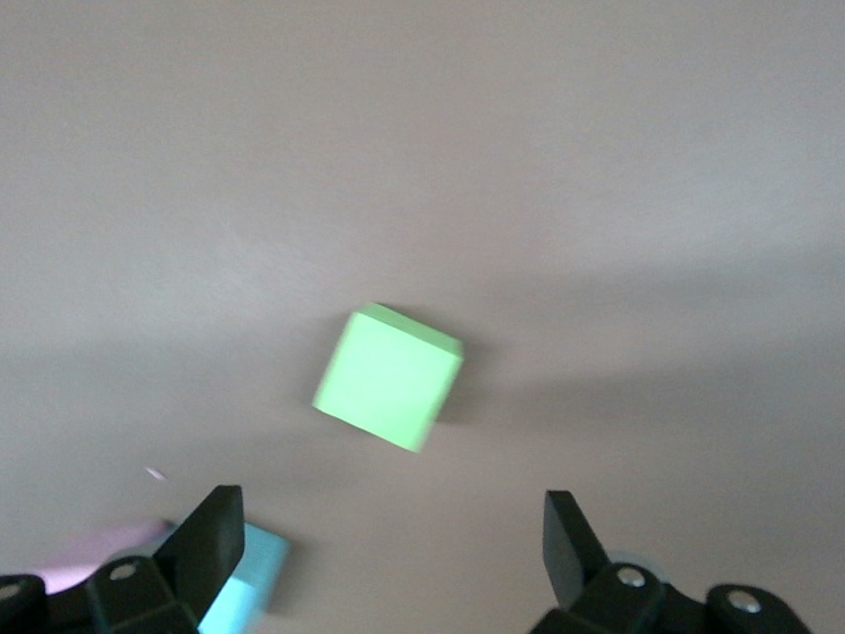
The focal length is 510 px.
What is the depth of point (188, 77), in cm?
32.7
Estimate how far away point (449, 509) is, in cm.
34.2
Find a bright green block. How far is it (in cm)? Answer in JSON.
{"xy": [394, 366], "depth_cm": 27.7}
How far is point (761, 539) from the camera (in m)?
0.33
